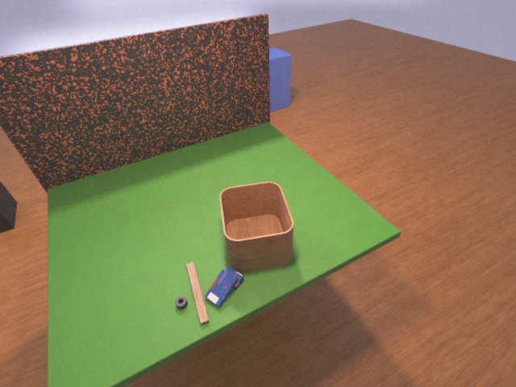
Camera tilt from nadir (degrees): 48
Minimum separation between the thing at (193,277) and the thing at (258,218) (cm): 9.6
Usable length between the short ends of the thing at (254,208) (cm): 20.4
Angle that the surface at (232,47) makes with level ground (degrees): 90
